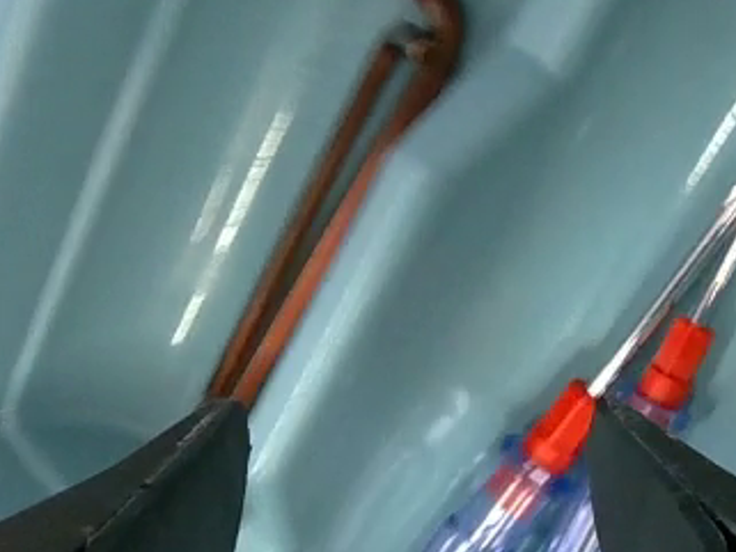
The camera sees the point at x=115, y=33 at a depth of 264 mm.
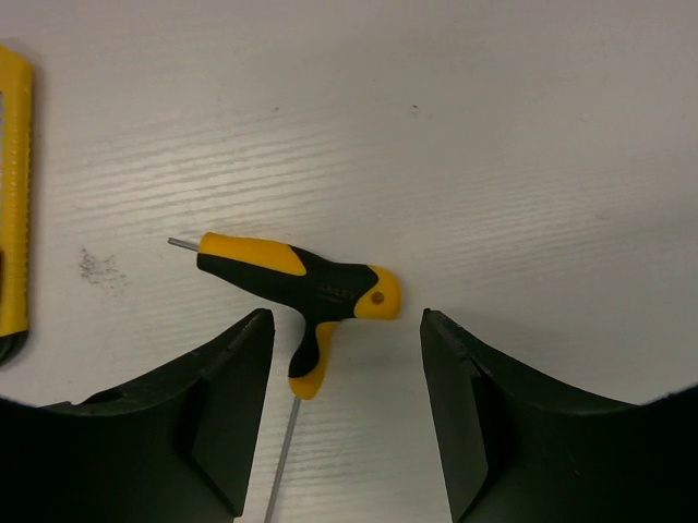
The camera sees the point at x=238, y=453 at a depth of 106 mm.
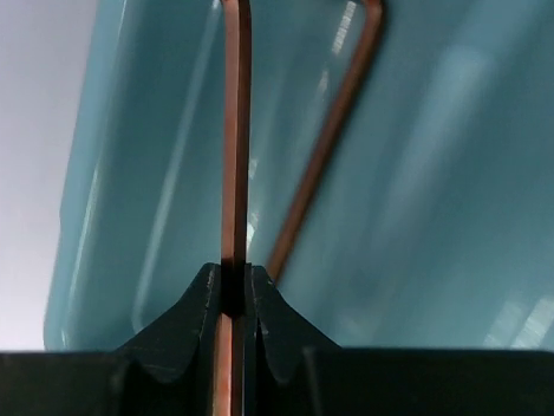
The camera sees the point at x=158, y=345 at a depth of 81 mm.
